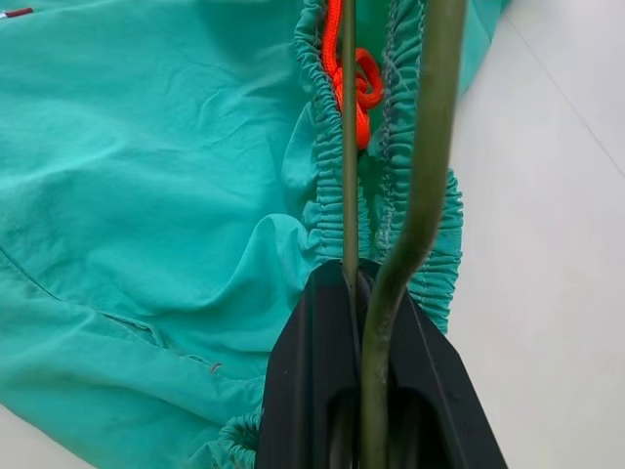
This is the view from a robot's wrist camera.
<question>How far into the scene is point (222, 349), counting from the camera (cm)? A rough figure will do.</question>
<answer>About 12 cm</answer>
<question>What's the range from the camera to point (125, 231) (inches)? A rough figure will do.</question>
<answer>About 5 in</answer>
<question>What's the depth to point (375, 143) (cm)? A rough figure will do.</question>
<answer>About 10 cm</answer>
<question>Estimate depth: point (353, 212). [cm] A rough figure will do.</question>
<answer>About 9 cm</answer>
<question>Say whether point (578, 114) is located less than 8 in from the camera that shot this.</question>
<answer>No</answer>
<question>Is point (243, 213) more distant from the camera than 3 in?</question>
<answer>Yes</answer>
